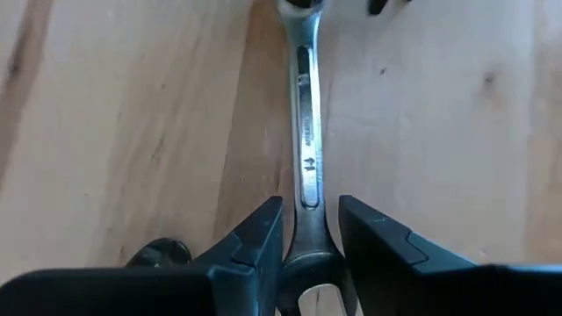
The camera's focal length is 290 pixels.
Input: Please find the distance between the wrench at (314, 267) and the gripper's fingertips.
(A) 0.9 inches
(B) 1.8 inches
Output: (A) 0.9 inches
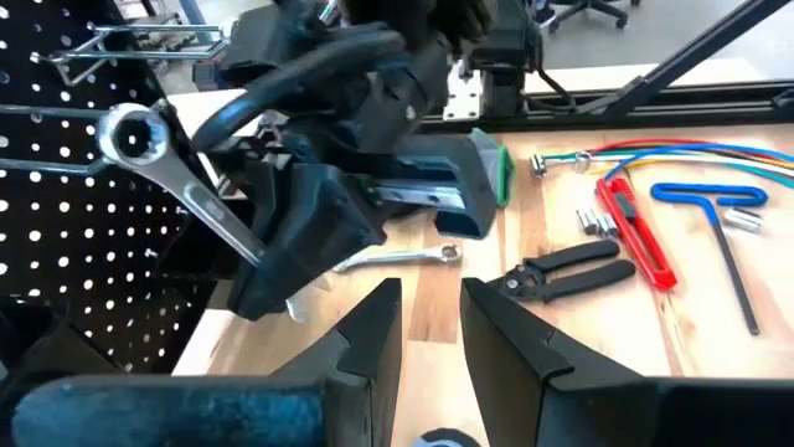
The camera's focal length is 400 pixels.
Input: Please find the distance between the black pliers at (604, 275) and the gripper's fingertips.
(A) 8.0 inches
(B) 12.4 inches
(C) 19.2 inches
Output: (B) 12.4 inches
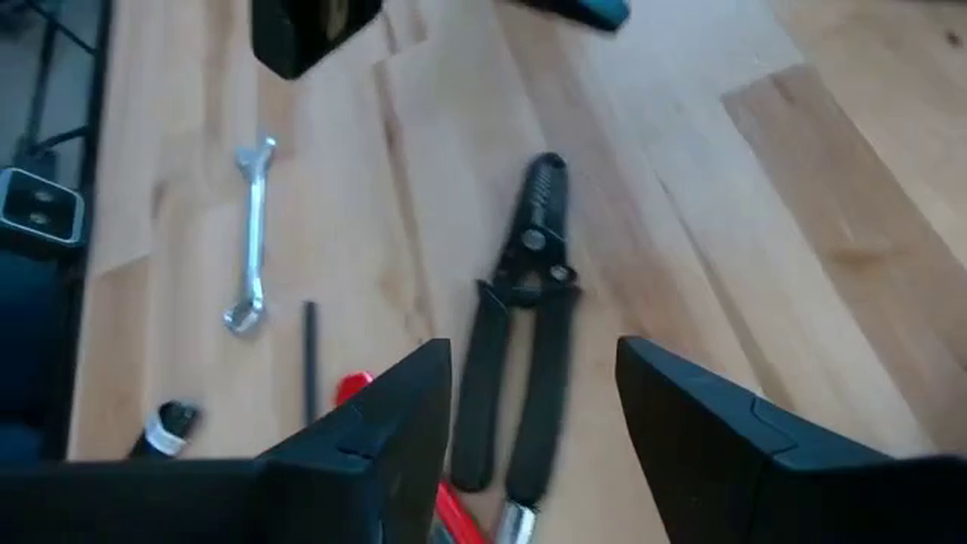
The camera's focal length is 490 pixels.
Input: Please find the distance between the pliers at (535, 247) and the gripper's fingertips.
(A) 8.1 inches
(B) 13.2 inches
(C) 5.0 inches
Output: (C) 5.0 inches
